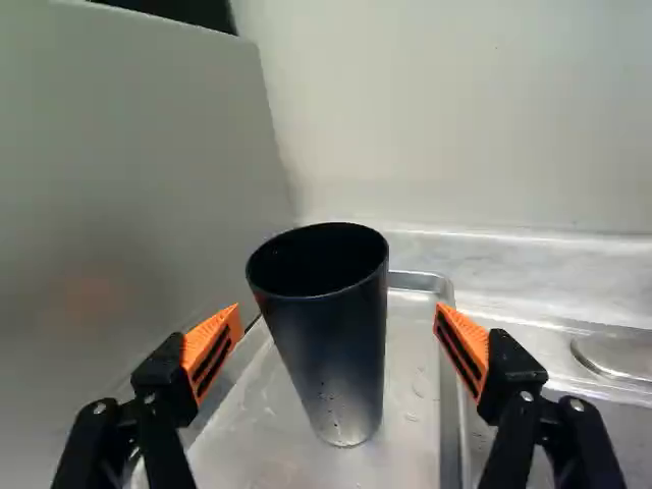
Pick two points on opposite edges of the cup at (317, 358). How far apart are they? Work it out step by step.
Real size ≈ 17.1 cm
Edge pixels: (317, 224), (317, 434)
Size in the image = 434 − 224 = 210 px
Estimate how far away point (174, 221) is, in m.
0.20
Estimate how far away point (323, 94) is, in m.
0.33
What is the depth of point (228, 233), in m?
0.26
